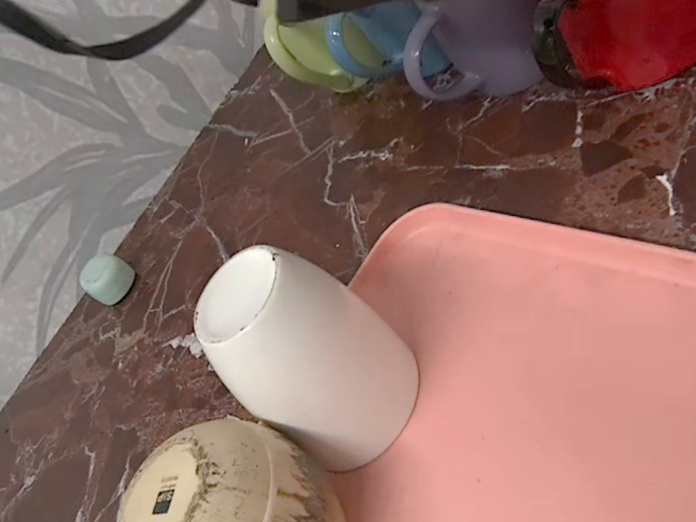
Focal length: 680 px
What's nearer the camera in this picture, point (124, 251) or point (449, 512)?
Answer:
point (449, 512)
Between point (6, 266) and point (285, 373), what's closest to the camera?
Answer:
point (285, 373)
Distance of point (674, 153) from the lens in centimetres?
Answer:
~35.7 centimetres
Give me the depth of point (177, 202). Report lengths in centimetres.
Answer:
~66.5 centimetres
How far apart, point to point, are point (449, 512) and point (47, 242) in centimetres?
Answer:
~57.9 centimetres
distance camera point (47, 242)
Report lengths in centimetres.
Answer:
~73.2 centimetres
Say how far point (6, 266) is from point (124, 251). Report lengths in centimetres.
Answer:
~13.7 centimetres
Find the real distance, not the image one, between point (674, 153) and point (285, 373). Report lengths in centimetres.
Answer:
~22.5 centimetres
